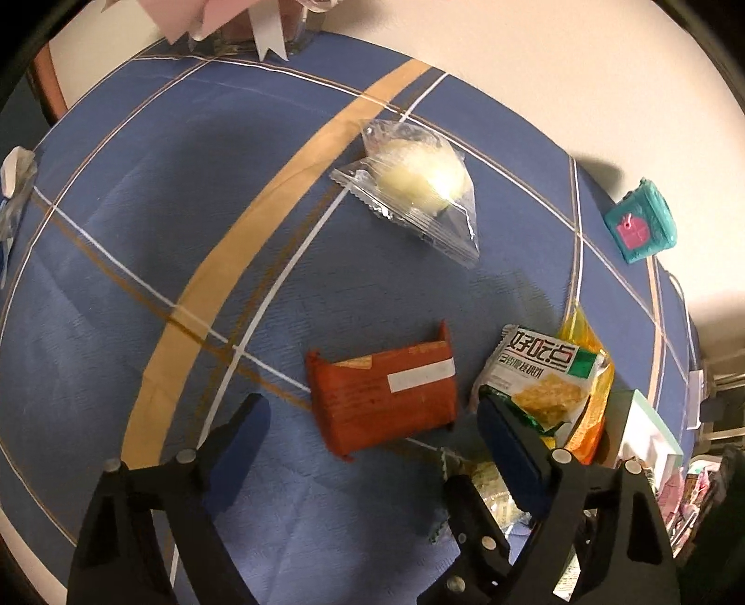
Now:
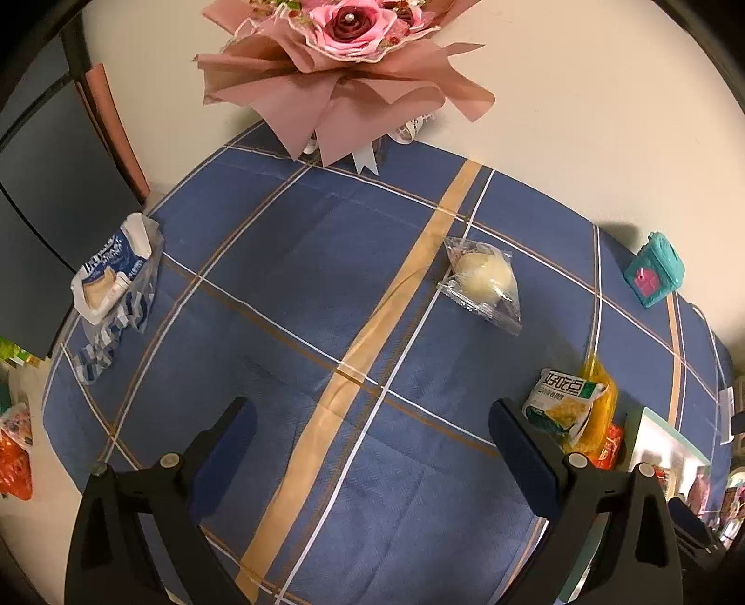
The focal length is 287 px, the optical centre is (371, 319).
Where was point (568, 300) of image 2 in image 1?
[542, 232]
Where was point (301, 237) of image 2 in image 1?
[166, 135]
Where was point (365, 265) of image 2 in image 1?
[237, 159]
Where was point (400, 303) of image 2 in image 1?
[278, 210]
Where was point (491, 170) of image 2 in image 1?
[444, 73]
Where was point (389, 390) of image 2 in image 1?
[245, 352]
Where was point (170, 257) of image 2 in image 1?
[37, 190]
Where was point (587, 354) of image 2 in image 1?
[567, 309]
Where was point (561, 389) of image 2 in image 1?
[538, 360]
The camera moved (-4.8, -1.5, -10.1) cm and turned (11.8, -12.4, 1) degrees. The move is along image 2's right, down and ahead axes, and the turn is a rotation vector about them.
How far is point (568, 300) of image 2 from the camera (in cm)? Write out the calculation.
Same point in image 1: (542, 232)
Lens distortion: too large to triangulate
Depth ≈ 28.1 cm
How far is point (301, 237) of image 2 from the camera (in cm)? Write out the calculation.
Same point in image 1: (166, 135)
Lens distortion: too large to triangulate
Depth ≈ 30.5 cm
